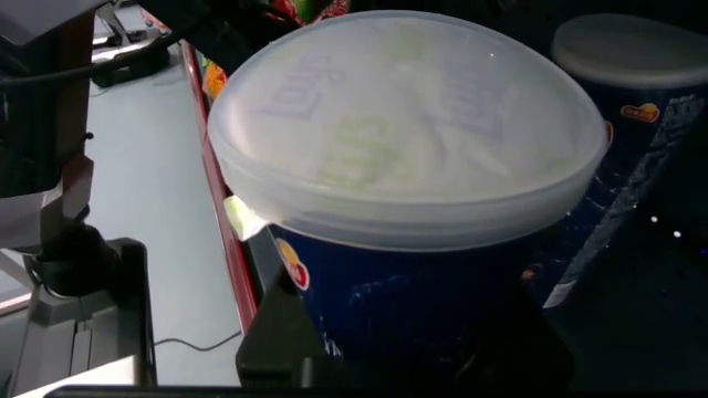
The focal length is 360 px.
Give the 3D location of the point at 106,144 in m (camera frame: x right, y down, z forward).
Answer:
(-1.496, -0.331, 2.197)

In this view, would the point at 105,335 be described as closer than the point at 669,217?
No

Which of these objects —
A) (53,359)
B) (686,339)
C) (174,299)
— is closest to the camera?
(686,339)

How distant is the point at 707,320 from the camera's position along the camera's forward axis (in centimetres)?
26.4

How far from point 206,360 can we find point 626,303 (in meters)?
1.298

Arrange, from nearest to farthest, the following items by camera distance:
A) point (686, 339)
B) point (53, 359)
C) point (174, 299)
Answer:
point (686, 339) → point (53, 359) → point (174, 299)

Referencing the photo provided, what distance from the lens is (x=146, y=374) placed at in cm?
44.7

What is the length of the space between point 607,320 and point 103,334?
0.567m

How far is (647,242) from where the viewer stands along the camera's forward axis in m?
0.290

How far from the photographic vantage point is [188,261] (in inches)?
60.19

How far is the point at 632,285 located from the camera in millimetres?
300

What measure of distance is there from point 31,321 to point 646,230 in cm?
71.2

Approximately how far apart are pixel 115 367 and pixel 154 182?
5.441 feet

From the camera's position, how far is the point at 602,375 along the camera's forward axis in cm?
26.4

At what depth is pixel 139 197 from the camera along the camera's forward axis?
1831 millimetres

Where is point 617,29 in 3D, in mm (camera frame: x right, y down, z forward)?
(128, -82, 173)

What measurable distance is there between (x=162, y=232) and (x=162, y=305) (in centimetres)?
38.4

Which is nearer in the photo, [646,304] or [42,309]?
[646,304]

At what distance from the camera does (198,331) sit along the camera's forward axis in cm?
131.9

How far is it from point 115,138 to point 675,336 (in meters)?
2.641

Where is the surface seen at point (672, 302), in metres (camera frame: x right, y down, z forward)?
(0.250, 0.081, 0.280)

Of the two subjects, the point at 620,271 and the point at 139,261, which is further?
the point at 139,261

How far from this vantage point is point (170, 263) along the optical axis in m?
1.533
